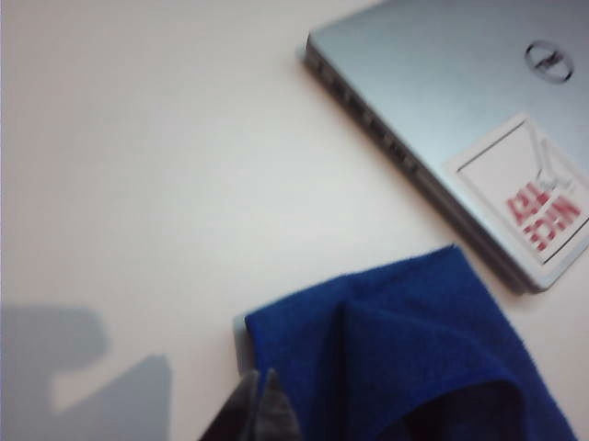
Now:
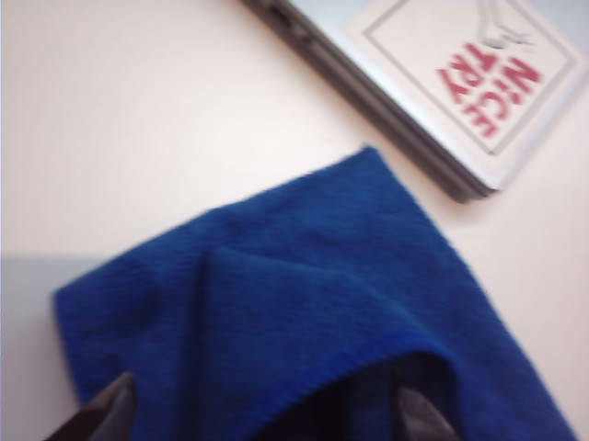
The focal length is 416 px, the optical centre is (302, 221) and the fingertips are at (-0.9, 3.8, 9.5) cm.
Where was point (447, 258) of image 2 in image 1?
[507, 332]
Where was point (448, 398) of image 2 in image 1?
[516, 419]
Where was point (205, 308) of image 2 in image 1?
[348, 341]
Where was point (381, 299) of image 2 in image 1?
[478, 346]
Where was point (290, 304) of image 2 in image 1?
[417, 343]
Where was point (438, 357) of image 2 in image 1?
[515, 388]
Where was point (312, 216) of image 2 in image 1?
[414, 289]
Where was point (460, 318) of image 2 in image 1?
[519, 372]
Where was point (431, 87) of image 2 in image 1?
[502, 212]
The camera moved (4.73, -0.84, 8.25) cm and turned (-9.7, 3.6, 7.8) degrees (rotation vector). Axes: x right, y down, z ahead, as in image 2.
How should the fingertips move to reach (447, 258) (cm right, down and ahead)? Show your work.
Match in image 1: (507, 332)
Lens distortion: small
Without the rotation = (507, 332) rotated by (9.7, -3.6, -7.8) degrees = (479, 232)
Parallax in x = 479 - 447 = 32 px
Pixels from centre = 479 - 302 = 177 px
Depth = (focal length * move right - pixels from centre * move ahead) / parallax = (416 * 4.73 - 177 * 8.25) / 32 = (1967.68 - 1460.25) / 32 = 507.43 / 32 = 15.9 cm
Right of the camera = (x - centre x) * depth / focal length = (447 - 302) * 15.9 / 416 = 5.5 cm
Down from the camera = (y - centre y) * depth / focal length = (258 - 221) * 15.9 / 416 = 1.4 cm
Offset = (right, down, depth) - fingertips = (5.5, 1.4, 15.9) - (-0.9, 3.8, 9.5) = (6.4, -2.4, 6.4) cm
Is that point where the fingertips would close? no
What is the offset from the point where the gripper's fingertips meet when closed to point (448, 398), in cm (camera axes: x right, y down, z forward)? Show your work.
Match in image 1: (516, 419)
Lens distortion: small
Without the rotation = (516, 419) rotated by (9.7, -3.6, -7.8) degrees = (491, 308)
Parallax in y = 308 - 398 = -90 px
Pixels from centre = 308 - 221 = 87 px
Depth = (focal length * move down - pixels from centre * move ahead) / parallax = (416 * (-0.84) - 87 * 8.25) / (-90) = (-349.44 - 717.75) / (-90) = -1067.19 / (-90) = 11.9 cm
Right of the camera = (x - centre x) * depth / focal length = (448 - 302) * 11.9 / 416 = 4.2 cm
Down from the camera = (y - centre y) * depth / focal length = (398 - 221) * 11.9 / 416 = 5.1 cm
Offset = (right, down, depth) - fingertips = (4.2, 5.1, 11.9) - (-0.9, 3.8, 9.5) = (5.1, 1.3, 2.4) cm
Is that point where the fingertips would close? no
